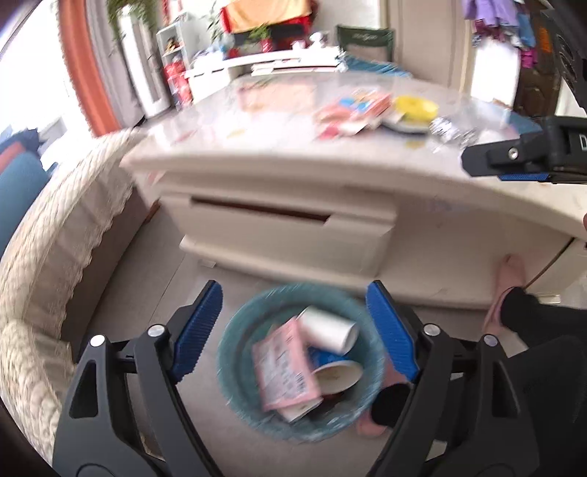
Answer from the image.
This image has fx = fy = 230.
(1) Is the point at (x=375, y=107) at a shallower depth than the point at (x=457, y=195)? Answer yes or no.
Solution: No.
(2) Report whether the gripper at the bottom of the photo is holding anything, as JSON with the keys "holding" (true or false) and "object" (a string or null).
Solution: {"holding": false, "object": null}
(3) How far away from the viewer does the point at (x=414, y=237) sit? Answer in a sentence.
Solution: The depth of the point at (x=414, y=237) is 57.7 cm.
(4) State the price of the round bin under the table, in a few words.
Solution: Can't tell from the photo.
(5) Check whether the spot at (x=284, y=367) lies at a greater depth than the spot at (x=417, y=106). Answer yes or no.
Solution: No.
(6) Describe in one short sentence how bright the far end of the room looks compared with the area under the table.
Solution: The far end of the room looks brighter than the shaded area under the table.
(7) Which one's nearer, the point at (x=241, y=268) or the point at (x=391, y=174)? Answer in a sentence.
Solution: Of the point at (x=241, y=268) and the point at (x=391, y=174), the shallower in depth is the point at (x=391, y=174).
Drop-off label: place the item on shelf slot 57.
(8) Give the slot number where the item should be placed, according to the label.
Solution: Slot 57
